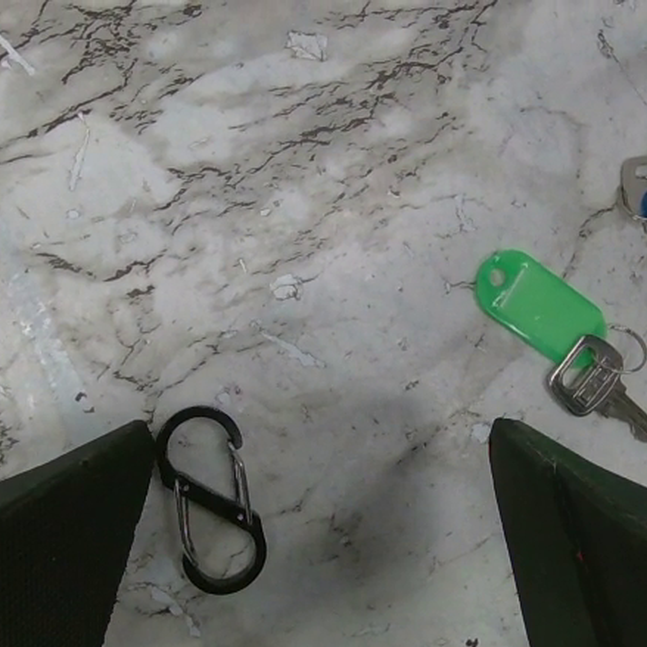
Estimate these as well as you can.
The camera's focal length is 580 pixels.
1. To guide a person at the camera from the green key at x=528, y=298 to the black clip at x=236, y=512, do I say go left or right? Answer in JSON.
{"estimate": "left"}
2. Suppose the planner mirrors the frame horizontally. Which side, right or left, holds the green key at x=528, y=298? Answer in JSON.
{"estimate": "left"}
